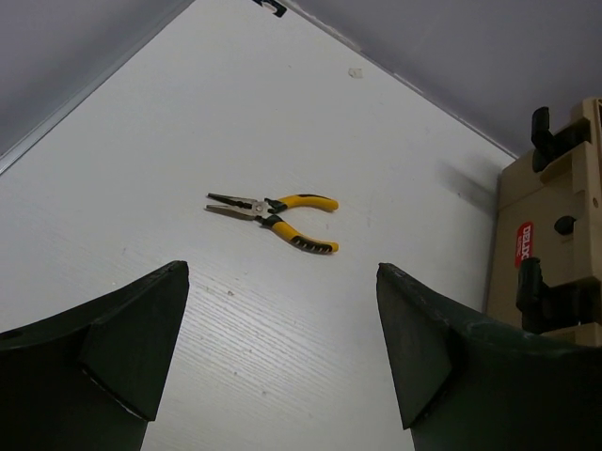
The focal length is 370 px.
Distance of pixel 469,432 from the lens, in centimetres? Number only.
7.3
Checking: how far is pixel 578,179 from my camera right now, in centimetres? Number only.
43.4
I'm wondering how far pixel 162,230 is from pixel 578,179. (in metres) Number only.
0.484
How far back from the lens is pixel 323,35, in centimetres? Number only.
63.3
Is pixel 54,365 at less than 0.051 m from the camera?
no
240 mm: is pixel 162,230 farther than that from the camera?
yes
